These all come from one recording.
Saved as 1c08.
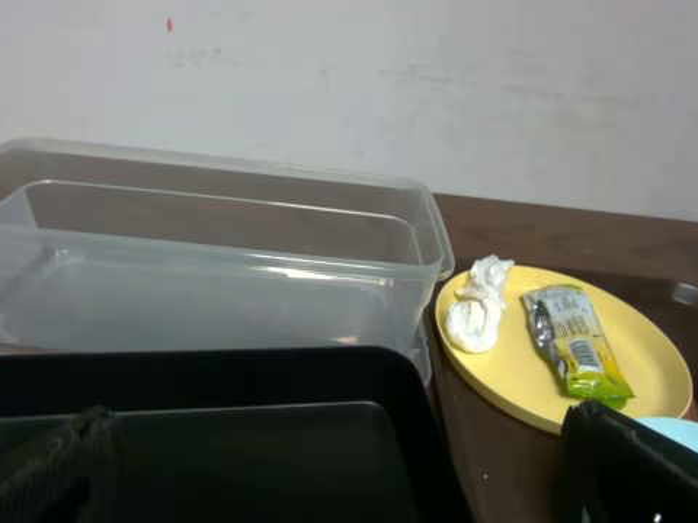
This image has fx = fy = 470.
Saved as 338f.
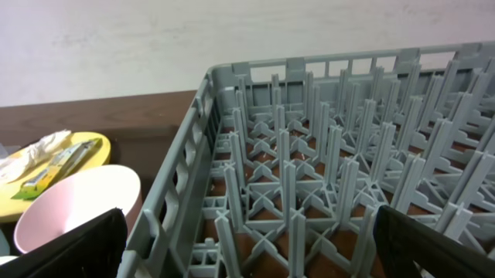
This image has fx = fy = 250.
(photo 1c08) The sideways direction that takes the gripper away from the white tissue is left.
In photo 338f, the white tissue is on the left.
